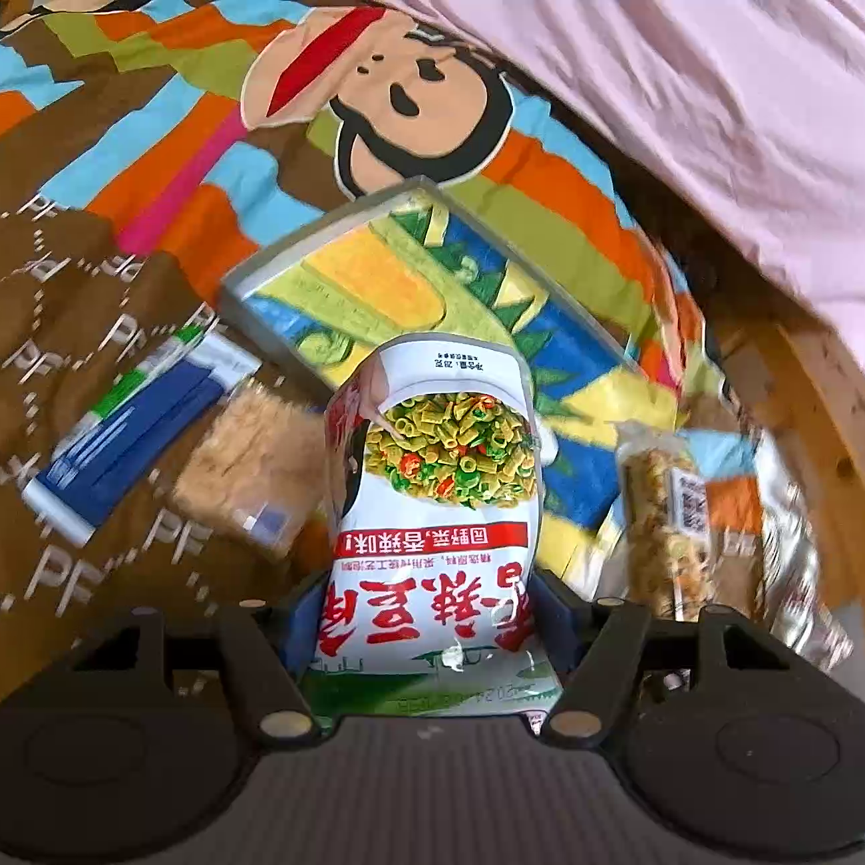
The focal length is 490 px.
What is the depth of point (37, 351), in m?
0.209
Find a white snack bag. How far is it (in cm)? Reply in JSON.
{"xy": [435, 466], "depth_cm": 14.6}
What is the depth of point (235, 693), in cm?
6.6
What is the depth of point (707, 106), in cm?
42.3
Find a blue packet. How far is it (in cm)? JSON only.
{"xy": [129, 440], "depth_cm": 22.3}
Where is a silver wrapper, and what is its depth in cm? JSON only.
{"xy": [794, 566], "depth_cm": 37.5}
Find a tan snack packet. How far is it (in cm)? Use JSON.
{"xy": [249, 473], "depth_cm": 25.0}
